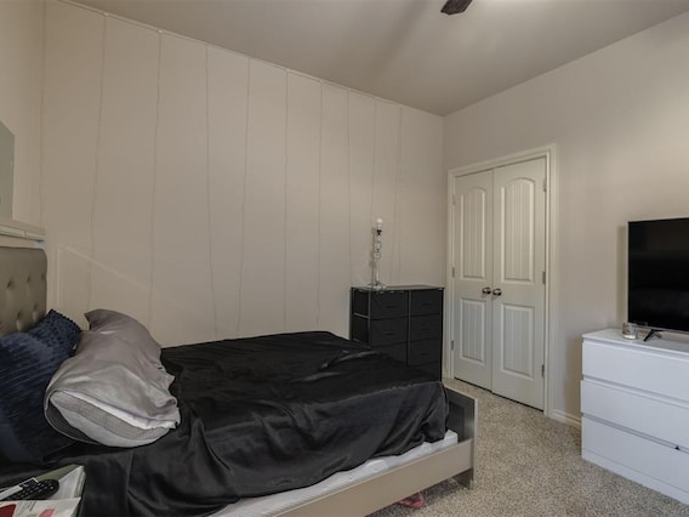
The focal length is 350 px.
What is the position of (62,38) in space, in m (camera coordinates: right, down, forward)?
(-1.71, -1.33, 2.17)

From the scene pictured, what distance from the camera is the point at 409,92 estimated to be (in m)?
3.27

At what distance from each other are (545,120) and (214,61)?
2.61 metres

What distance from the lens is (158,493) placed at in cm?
112

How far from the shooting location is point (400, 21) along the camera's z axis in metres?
2.26

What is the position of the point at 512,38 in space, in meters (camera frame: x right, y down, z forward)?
(1.15, -1.50, 2.39)

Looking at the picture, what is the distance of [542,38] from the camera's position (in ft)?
7.82

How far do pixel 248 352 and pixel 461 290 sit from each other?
2.27 metres

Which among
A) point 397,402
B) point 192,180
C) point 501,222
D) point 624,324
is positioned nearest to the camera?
point 397,402

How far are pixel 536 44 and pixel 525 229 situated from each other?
138 centimetres

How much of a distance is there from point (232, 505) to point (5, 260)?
1.23 m

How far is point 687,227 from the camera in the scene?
193 cm

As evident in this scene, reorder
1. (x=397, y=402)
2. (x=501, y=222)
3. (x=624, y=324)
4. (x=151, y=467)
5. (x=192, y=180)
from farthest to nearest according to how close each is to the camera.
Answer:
(x=501, y=222) > (x=192, y=180) > (x=624, y=324) > (x=397, y=402) > (x=151, y=467)

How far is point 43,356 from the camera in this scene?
1150mm

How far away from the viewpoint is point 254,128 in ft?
9.15

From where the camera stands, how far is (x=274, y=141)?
2.88m

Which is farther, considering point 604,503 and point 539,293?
point 539,293

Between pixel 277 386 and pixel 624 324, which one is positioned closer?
pixel 277 386

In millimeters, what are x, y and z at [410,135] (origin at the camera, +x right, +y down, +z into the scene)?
(681, -1264, 3613)

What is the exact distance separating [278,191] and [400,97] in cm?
155

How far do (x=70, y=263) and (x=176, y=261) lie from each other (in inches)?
23.2

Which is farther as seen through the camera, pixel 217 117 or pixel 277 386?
pixel 217 117

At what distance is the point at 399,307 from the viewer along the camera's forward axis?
3072 millimetres
